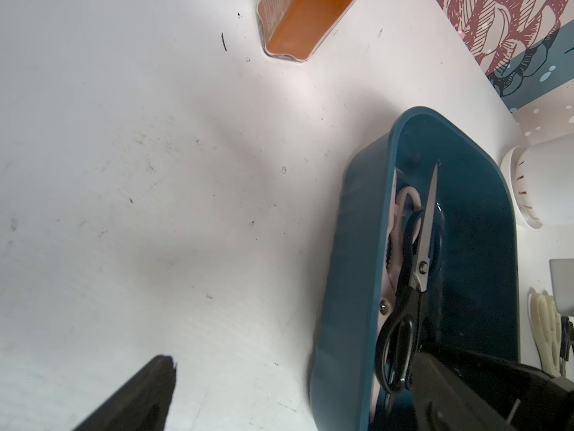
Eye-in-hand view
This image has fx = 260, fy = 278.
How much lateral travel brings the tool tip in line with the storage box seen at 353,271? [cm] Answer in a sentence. Laterally, the storage box seen at 353,271 lies away from the gripper tips by 3.8 centimetres right.
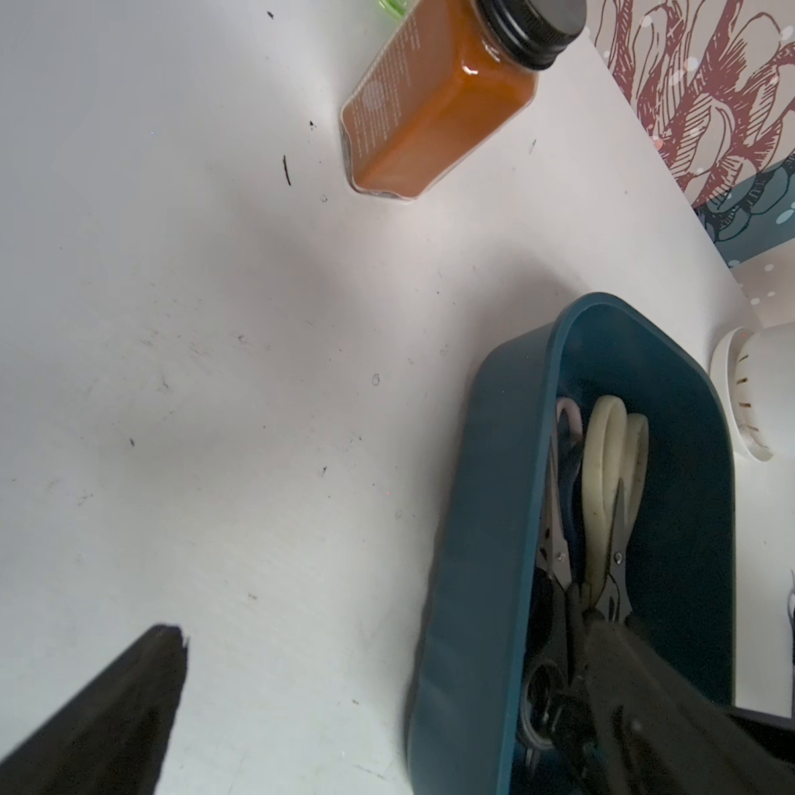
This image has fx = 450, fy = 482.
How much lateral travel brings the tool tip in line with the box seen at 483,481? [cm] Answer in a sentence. Laterally, the box seen at 483,481 lies away from the gripper tips by 4.2 centimetres right.
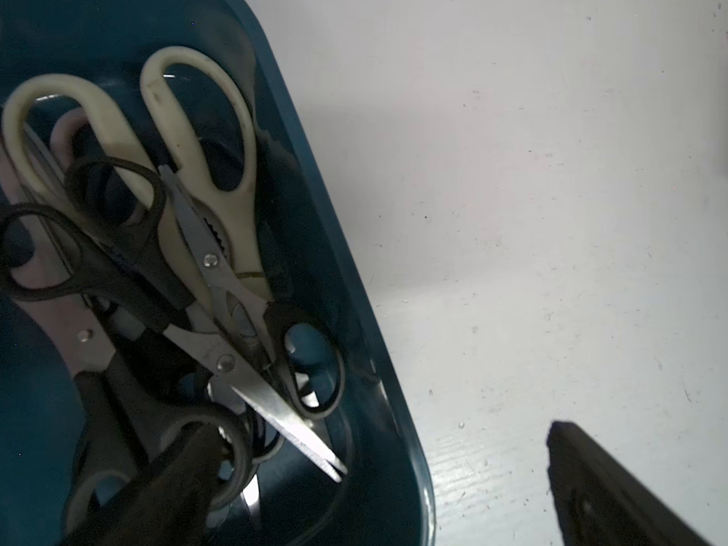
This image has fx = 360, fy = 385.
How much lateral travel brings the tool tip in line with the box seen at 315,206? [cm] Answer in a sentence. Laterally, the box seen at 315,206 lies away from the gripper tips by 2.4 centimetres left.
